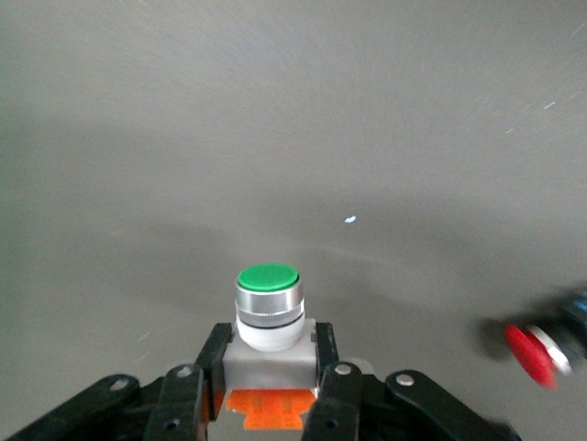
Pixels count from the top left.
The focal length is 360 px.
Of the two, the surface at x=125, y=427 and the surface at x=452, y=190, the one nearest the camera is the surface at x=125, y=427.
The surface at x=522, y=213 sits 22 centimeters from the camera.
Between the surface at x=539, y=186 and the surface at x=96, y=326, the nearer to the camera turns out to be the surface at x=539, y=186.
